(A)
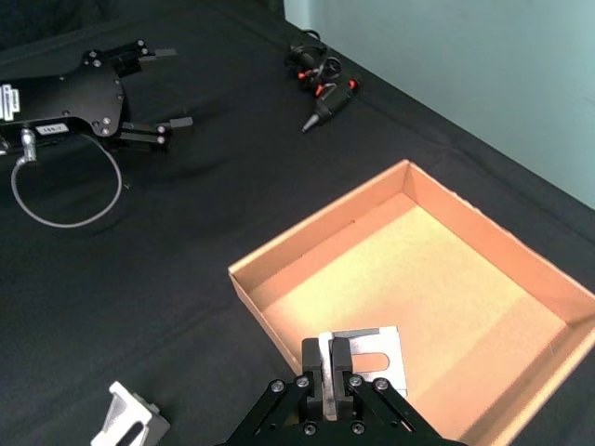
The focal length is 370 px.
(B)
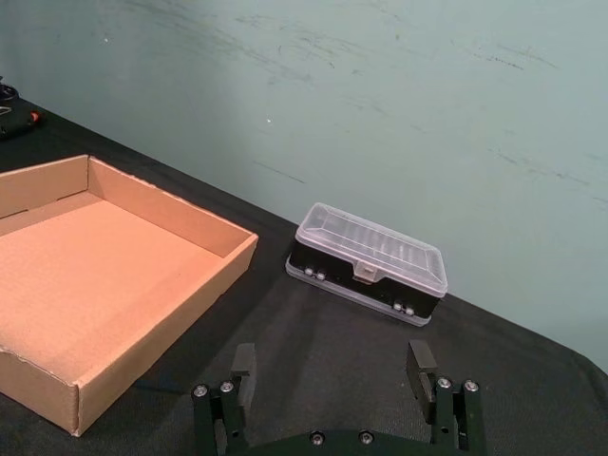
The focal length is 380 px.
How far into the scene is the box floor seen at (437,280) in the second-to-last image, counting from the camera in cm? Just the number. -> 31.9
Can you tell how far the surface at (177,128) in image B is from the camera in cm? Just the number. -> 80.2
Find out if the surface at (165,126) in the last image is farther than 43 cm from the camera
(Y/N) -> Y
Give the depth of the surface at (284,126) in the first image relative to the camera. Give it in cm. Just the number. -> 44.8
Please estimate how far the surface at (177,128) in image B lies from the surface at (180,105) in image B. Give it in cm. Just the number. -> 5.0
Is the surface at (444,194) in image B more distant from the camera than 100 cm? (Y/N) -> N
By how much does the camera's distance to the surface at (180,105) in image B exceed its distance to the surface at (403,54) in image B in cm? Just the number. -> 17.1
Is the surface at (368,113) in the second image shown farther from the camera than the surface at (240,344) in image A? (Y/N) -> Y
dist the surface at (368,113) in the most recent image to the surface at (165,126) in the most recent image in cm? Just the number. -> 44.0
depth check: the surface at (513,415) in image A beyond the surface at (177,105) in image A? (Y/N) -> N
